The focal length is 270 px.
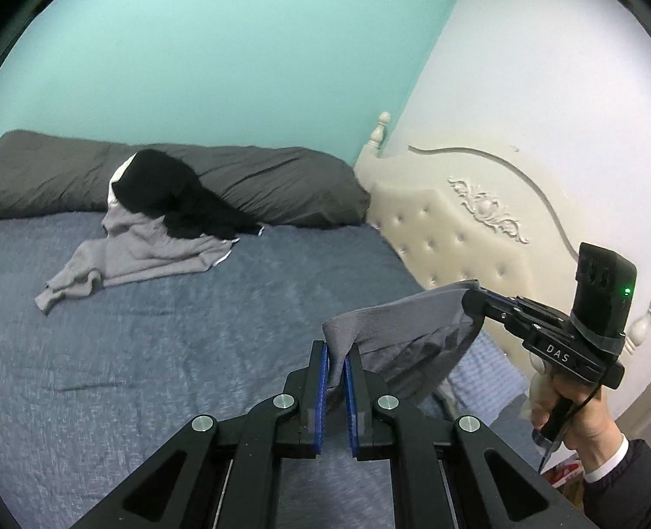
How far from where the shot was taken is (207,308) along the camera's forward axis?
56.6 cm

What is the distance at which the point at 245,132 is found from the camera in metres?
0.999

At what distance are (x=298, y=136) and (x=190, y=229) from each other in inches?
27.36

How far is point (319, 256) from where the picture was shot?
3.082 ft

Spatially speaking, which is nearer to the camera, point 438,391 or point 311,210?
point 438,391

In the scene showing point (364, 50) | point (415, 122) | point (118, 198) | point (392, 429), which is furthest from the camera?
point (415, 122)

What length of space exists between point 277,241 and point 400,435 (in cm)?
88.2

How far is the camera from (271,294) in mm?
692

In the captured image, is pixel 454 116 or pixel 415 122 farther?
pixel 415 122

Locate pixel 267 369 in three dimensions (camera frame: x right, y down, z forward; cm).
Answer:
(-11.8, 21.0, 49.7)

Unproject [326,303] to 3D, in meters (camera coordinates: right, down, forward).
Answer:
(0.002, 0.111, 0.744)

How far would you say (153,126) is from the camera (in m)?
0.779

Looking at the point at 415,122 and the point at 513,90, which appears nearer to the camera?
the point at 513,90

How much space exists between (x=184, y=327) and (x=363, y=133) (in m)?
1.207

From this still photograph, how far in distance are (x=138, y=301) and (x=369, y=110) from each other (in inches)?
50.17

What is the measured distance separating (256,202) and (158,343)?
23.69 inches

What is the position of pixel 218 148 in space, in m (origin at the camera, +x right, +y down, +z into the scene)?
(-0.427, -0.463, 0.919)

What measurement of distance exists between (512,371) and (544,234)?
43.6 cm

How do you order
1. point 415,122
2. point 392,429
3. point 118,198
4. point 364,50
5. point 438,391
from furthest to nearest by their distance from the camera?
point 415,122 → point 364,50 → point 118,198 → point 438,391 → point 392,429

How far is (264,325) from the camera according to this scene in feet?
1.958

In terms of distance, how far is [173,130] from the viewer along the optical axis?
2.740 feet

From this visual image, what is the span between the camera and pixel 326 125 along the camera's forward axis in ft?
3.747

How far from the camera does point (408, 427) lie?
2.51 inches
